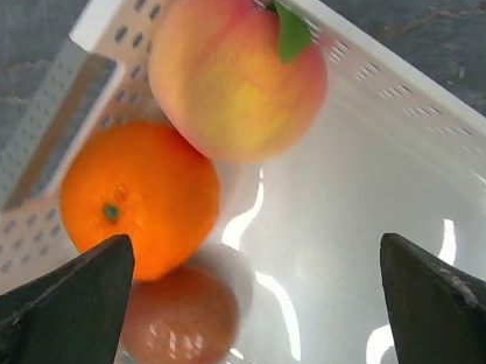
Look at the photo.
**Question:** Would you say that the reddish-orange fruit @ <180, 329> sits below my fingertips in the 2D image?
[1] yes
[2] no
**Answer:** 1

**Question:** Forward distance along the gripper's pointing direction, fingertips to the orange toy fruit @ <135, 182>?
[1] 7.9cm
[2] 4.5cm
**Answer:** 2

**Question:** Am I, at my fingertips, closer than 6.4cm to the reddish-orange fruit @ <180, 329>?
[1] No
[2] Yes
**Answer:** 1

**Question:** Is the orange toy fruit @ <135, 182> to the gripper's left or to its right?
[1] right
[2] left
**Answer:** 2

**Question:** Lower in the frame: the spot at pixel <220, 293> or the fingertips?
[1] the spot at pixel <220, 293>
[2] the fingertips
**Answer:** 1

